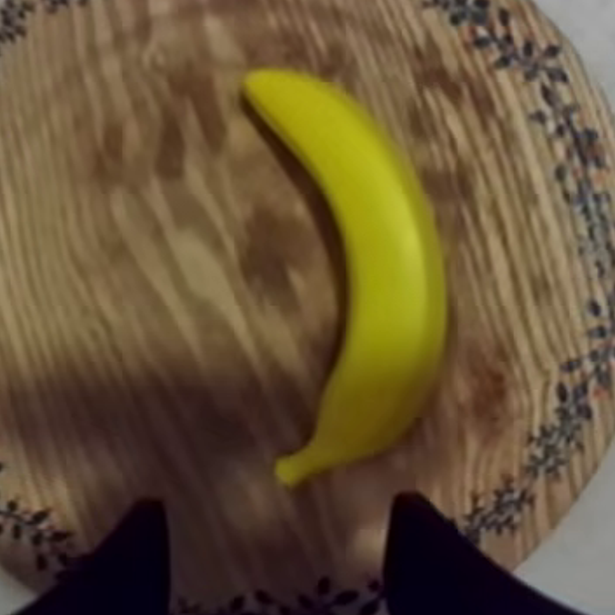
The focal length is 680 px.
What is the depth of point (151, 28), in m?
0.272
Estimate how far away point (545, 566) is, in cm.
24.5
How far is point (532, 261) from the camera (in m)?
0.248
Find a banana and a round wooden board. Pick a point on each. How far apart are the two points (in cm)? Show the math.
Banana: pixel (378, 388), depth ≈ 24.4 cm
Round wooden board: pixel (112, 269), depth ≈ 27.2 cm
Offset in the image plane ≈ 11.3 cm
Depth offset = 27.2 − 24.4 = 2.8 cm
Straight-line distance = √(offset in the image plane² + depth offset²) = √(11.3² + 2.8²) = 11.6 cm
